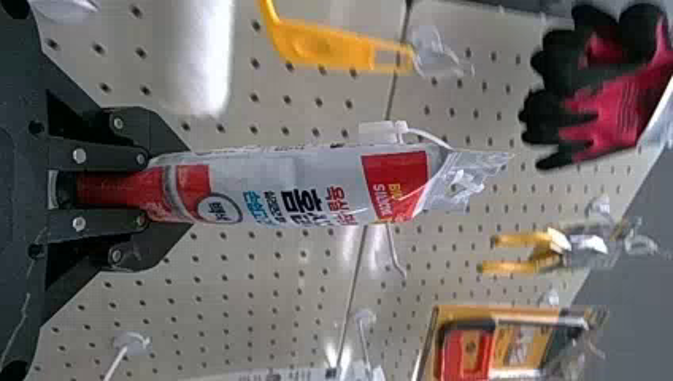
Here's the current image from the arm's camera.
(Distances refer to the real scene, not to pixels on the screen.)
measured distance the point at <499, 100> to the point at <313, 154>:
32 cm
larger camera distance the point at <499, 100> or the point at <296, 30>:
the point at <499, 100>
distance camera to the point at <610, 181>:
46 cm
the point at <313, 154> depth (from camera):
11 cm
distance camera to the point at <159, 194>:
12 cm
